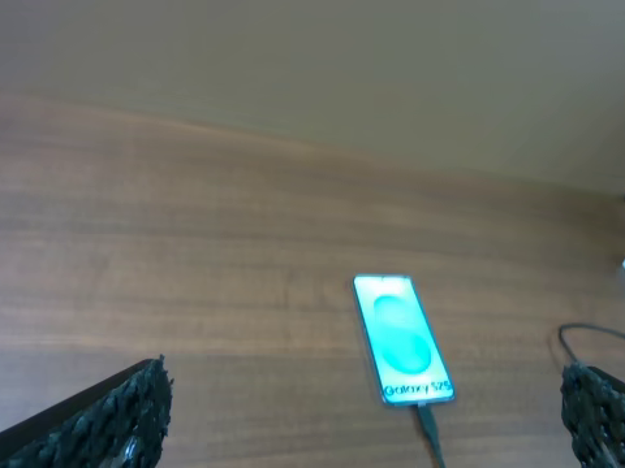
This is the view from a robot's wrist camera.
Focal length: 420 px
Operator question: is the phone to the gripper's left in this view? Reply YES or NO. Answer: NO
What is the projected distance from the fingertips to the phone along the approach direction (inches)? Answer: 8.5 inches
